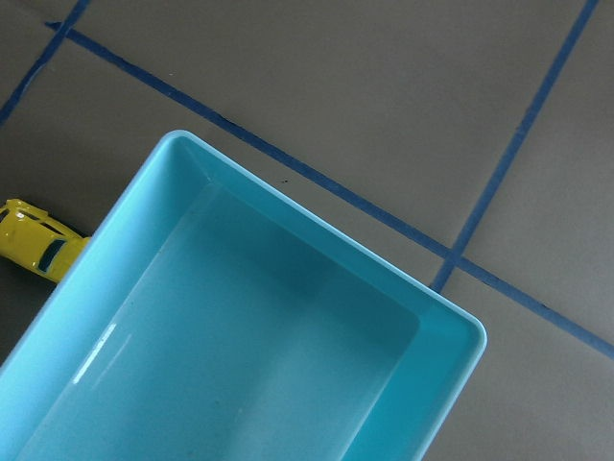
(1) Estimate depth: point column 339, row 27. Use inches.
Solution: 16.2 in
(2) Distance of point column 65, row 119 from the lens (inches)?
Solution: 15.6 in
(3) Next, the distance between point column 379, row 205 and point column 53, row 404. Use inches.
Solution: 12.7 in
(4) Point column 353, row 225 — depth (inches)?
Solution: 15.5 in
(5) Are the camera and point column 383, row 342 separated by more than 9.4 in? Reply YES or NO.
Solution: YES
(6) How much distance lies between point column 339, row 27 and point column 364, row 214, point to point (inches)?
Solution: 7.0 in
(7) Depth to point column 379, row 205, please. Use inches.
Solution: 15.6 in
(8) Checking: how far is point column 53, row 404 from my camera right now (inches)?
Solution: 14.4 in
